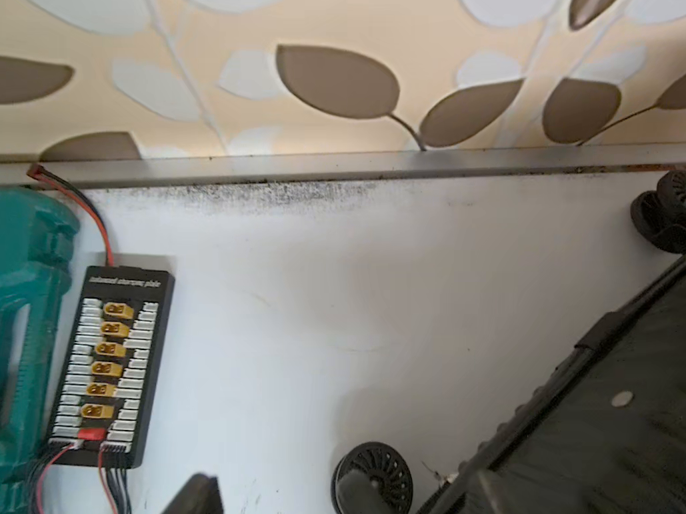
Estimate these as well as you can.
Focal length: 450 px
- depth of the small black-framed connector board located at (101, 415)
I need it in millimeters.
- 323 millimeters
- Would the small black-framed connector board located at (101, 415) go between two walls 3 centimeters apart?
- No
